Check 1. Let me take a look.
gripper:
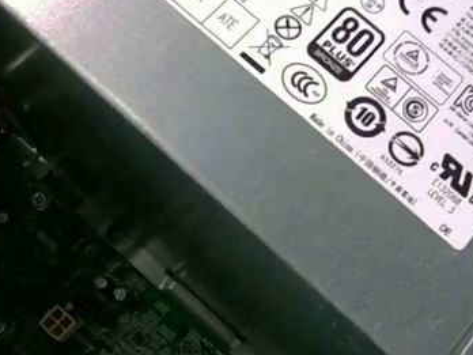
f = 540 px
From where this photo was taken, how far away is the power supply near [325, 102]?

8.9 centimetres.

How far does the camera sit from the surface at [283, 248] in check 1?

8.1 centimetres.

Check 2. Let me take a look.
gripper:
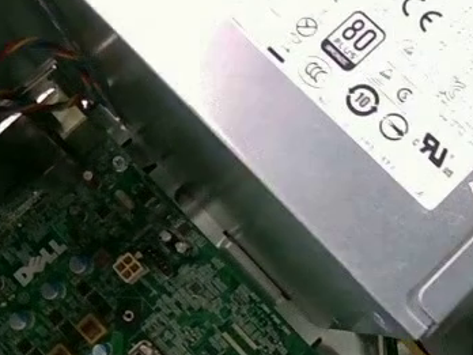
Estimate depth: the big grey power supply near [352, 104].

11.1 centimetres.

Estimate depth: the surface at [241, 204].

15.6 centimetres.

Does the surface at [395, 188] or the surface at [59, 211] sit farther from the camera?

The surface at [59, 211].

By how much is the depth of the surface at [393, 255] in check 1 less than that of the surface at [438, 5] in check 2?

3.4 centimetres.

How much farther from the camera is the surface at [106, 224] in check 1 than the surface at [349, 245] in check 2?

12.3 centimetres.

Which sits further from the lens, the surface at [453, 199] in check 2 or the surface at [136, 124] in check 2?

The surface at [136, 124] in check 2.

